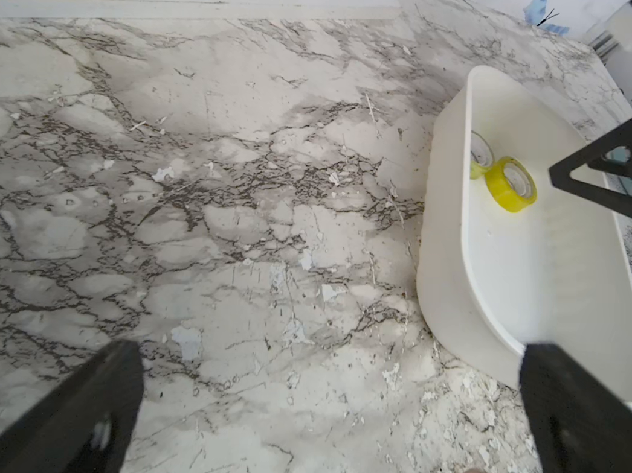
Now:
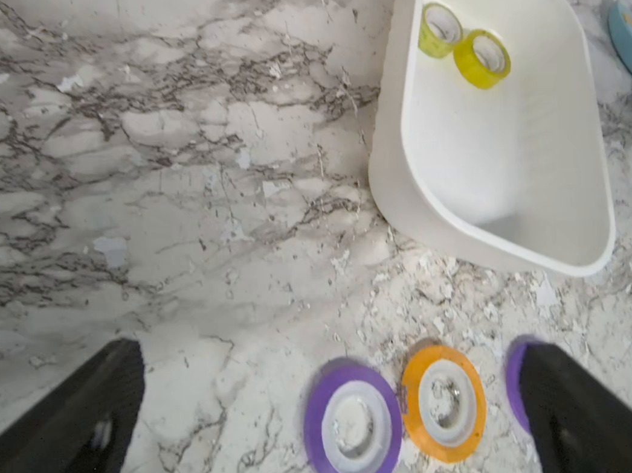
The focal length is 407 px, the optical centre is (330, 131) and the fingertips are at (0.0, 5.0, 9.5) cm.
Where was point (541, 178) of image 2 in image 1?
[571, 303]
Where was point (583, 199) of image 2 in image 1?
[617, 326]
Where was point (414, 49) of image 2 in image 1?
[466, 168]
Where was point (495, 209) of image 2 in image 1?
[532, 331]
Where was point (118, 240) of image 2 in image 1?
[193, 331]
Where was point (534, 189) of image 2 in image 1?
[565, 315]
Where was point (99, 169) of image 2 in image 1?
[182, 258]
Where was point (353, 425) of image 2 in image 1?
out of view
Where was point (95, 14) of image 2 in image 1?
[188, 113]
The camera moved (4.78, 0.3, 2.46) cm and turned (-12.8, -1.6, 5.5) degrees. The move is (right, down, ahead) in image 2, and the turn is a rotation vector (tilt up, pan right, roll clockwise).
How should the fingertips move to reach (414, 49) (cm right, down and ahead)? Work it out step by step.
Same point in image 1: (466, 168)
Lens distortion: small
Without the rotation = (466, 168) rotated by (12.8, 1.6, -5.5) degrees = (479, 63)
Parallax in x = 479 - 414 = 65 px
Pixels from centre = 479 - 330 = 149 px
Depth = (focal length * move right - pixels from centre * move ahead) / parallax = (407 * 4.78 - 149 * 2.46) / 65 = (1945.46 - 366.54) / 65 = 1578.92 / 65 = 24.3 cm
Right of the camera ≈ 5.0 cm
Down from the camera ≈ -4.6 cm
Offset = (right, down, depth) - fingertips = (5.0, -4.6, 24.3) - (0.0, 5.0, 9.5) = (5.0, -9.6, 14.8) cm
Between the fingers? no
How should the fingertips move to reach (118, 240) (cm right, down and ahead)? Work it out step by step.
Same point in image 1: (193, 331)
Lens distortion: small
Without the rotation = (193, 331) rotated by (12.8, 1.6, -5.5) degrees = (230, 237)
Parallax in x = 230 - 118 = 112 px
Pixels from centre = 230 - 330 = -100 px
Depth = (focal length * move right - pixels from centre * move ahead) / parallax = (407 * 4.78 - (-100) * 2.46) / 112 = (1945.46 - (-246)) / 112 = 2191.46 / 112 = 19.6 cm
Right of the camera ≈ -10.2 cm
Down from the camera ≈ 4.9 cm
Offset = (right, down, depth) - fingertips = (-10.2, 4.9, 19.6) - (0.0, 5.0, 9.5) = (-10.2, -0.1, 10.1) cm
Between the fingers? no
